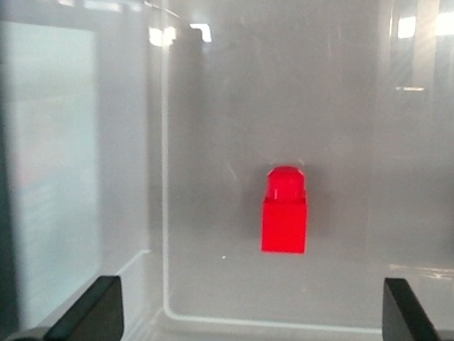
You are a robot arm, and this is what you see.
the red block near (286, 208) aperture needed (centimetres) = 3
